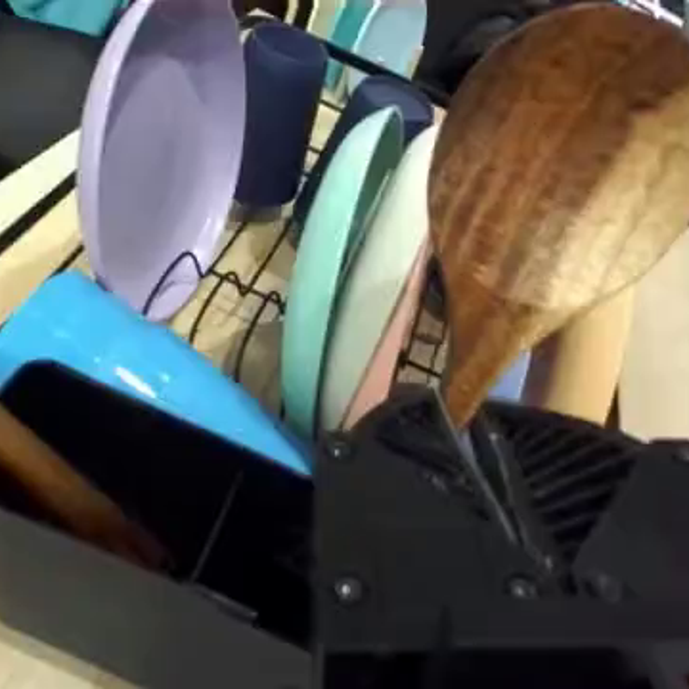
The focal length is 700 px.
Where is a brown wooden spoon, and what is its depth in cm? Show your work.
Pixel: (563, 182)
Endpoints: (431, 167), (651, 265)
Span in the image = sqrt((651 - 431)^2 + (265 - 167)^2) = 241 px
Physical span: about 6.6 cm
Distance = focal length * physical span / span in the image = 700 * 6.6 / 241 = 19.2 cm
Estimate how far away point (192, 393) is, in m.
0.28
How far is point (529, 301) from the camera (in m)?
0.20
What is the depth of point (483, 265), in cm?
19.9
